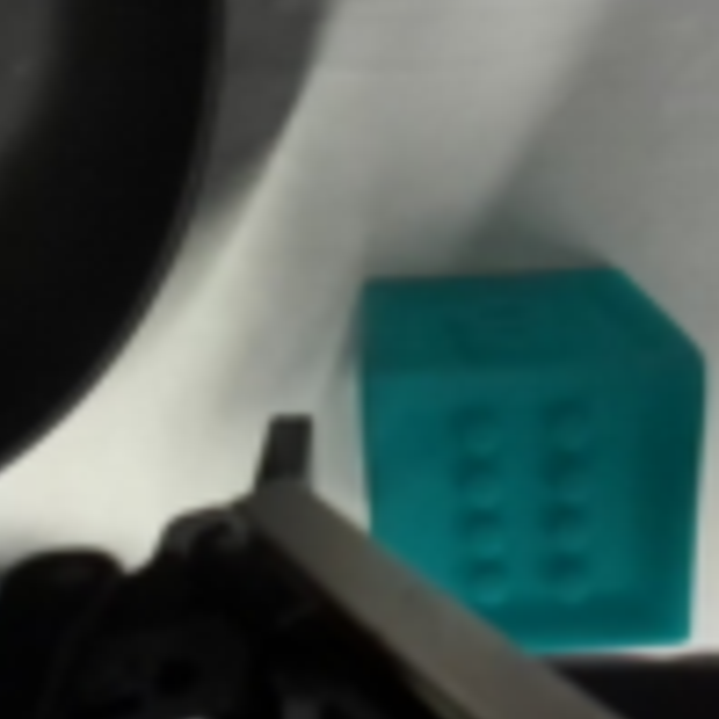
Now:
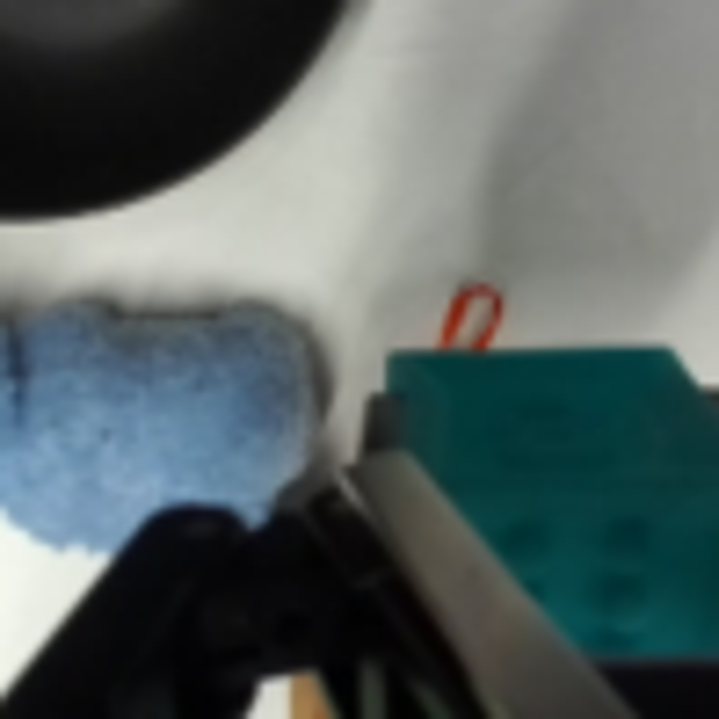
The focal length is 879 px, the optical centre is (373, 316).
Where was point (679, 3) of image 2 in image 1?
[673, 224]
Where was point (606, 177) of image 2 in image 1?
hidden
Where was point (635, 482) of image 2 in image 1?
moved
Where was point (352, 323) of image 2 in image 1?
hidden
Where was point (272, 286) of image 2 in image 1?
[104, 550]
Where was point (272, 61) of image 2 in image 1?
[59, 336]
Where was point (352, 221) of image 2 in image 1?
[215, 474]
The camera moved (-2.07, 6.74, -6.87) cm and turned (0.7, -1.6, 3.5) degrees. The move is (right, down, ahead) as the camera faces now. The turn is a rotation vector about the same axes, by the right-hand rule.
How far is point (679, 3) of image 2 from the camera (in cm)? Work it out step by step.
Match in image 1: (673, 224)
Lens distortion: small
With the camera's turn undone = (673, 224) rotated by (-0.7, 1.6, -3.5) degrees = (694, 215)
Shift in y = 215 - 3 = 212 px
Pixels from centre = 215 - 316 = -101 px
Depth = (focal length × move down - pixels from centre × move ahead) / shift = (879 × 6.74 - (-101) × (-6.87)) / 212 = (5924.46 - 693.87) / 212 = 5230.59 / 212 = 24.7 cm
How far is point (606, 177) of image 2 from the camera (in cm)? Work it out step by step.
Match in image 1: hidden, so can't triangulate
Depth ≈ 25.8 cm
